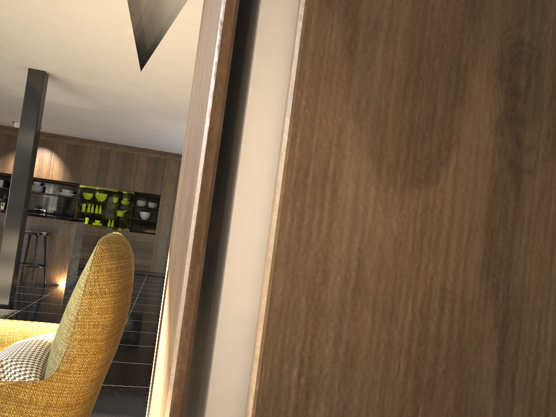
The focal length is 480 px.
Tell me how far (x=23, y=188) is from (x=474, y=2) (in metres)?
5.84

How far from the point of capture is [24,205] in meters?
5.42

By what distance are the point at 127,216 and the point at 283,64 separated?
1086cm

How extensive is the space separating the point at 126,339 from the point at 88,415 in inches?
126

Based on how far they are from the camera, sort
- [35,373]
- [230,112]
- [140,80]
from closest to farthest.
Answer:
1. [230,112]
2. [35,373]
3. [140,80]

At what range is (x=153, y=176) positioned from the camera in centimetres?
1047

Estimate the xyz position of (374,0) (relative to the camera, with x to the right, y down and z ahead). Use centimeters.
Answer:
(8, -18, 40)

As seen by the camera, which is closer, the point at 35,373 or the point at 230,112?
the point at 230,112

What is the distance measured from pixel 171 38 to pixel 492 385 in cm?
411

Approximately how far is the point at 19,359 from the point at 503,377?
1538 millimetres

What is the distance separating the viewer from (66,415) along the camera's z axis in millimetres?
1397

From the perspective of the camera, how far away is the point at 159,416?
1.65 feet

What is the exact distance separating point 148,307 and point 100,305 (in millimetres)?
5286

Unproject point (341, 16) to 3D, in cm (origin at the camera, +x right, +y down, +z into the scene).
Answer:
(5, -16, 40)

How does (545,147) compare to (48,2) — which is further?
(48,2)

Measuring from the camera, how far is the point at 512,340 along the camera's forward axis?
43 cm

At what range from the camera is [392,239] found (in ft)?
1.32

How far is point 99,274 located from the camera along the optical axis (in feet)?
4.75

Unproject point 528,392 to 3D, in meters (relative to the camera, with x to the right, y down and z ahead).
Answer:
(0.22, 0.16, 0.43)

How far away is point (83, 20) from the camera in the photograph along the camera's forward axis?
389 centimetres

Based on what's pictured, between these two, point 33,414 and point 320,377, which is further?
point 33,414

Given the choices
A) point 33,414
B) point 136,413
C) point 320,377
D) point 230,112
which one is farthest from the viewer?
point 136,413

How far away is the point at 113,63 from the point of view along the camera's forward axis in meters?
4.90
